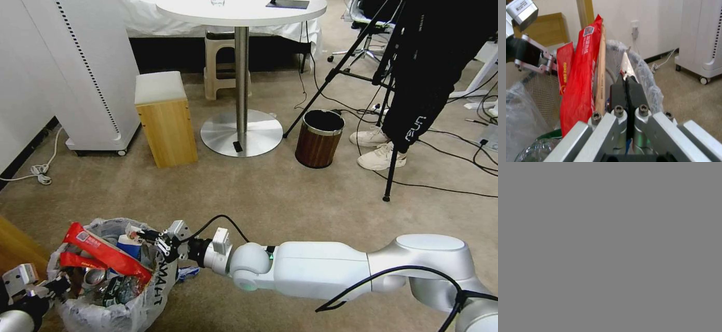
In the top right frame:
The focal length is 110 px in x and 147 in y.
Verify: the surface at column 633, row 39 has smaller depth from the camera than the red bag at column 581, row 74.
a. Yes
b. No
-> b.
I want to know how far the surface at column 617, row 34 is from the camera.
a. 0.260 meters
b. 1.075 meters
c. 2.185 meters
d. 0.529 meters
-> b.
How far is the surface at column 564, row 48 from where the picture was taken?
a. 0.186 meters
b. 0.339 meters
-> a.
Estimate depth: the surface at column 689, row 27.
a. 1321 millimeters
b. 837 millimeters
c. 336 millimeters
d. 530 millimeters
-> b.
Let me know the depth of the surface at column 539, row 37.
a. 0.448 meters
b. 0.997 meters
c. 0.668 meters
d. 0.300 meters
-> a.
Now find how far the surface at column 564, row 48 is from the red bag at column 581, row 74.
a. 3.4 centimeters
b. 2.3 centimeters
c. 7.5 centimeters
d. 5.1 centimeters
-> c.
